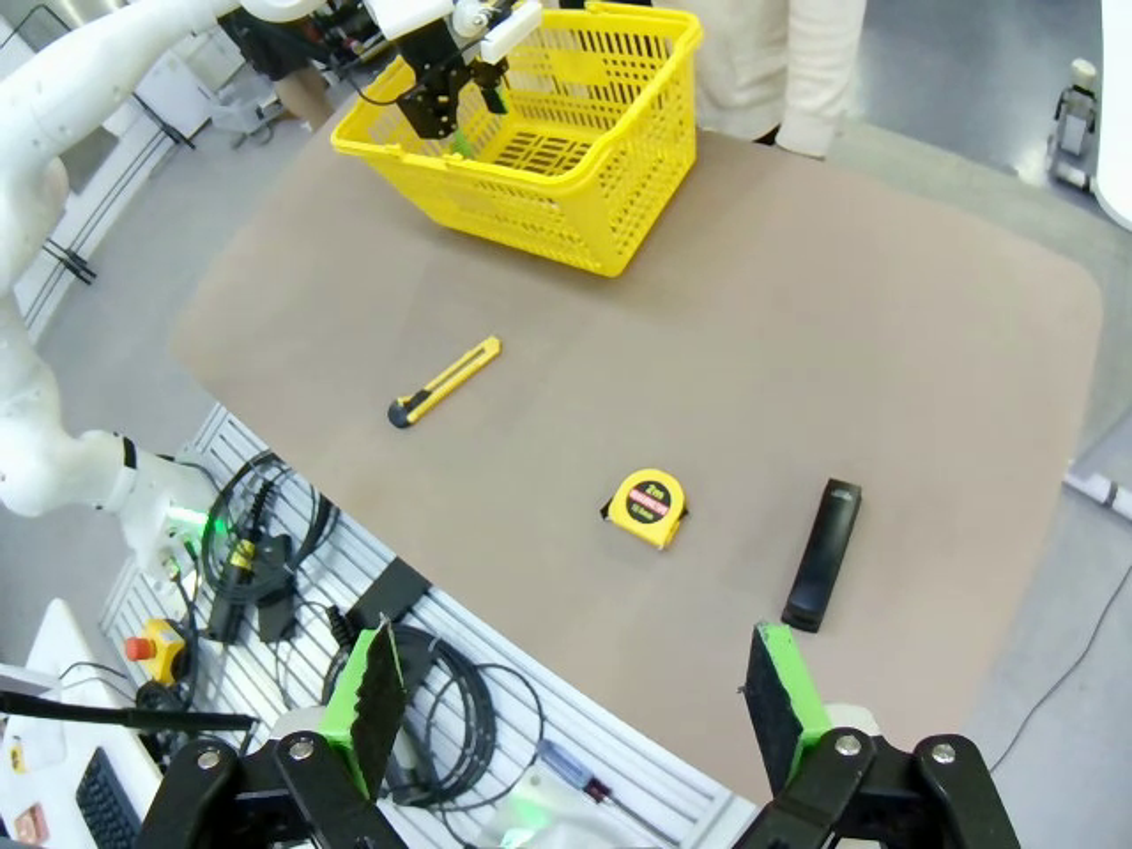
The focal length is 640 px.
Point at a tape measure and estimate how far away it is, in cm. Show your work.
Pixel: (650, 504)
Edges: (633, 533), (665, 473)
Span in the image = √((665 − 633)² + (533 − 473)²) = 68 px
Physical span ≈ 5.8 cm
Depth = focal length × physical span / span in the image = 640 × 5.8 / 68 = 54.6 cm
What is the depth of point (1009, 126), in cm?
157.3
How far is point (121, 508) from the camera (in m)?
0.781
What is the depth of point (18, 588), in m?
2.294
